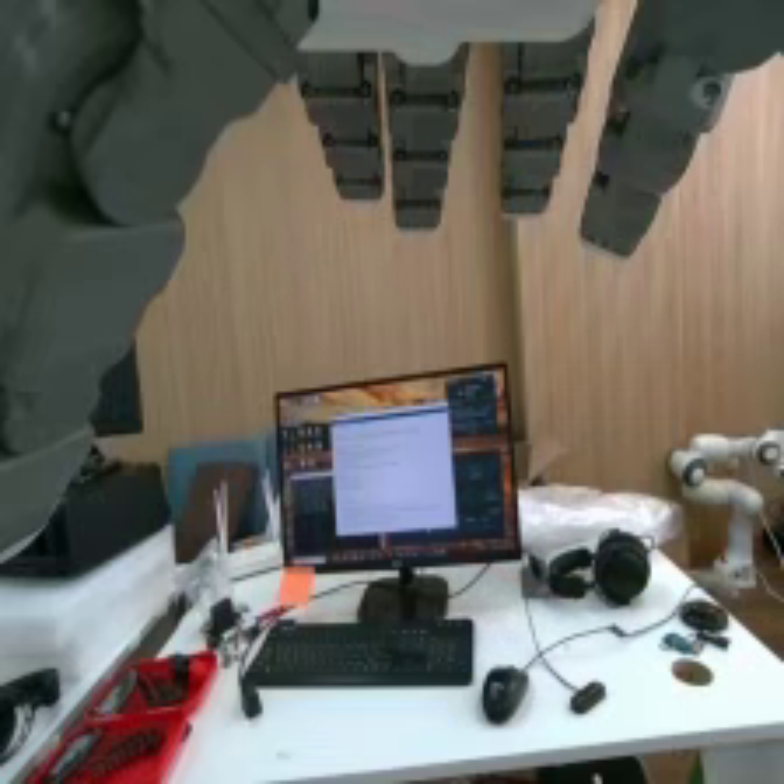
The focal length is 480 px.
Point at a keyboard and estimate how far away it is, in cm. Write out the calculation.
Location: (418, 652)
Edges: (256, 656), (470, 652)
Size in the image = sqrt((470 - 256)^2 + (656 - 652)^2) = 214 px
True size: about 42.7 cm
Distance = focal length * true size / size in the image = 480 * 42.7 / 214 = 95.8 cm
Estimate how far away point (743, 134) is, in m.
2.42
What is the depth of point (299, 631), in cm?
101.8
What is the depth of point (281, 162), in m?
2.59
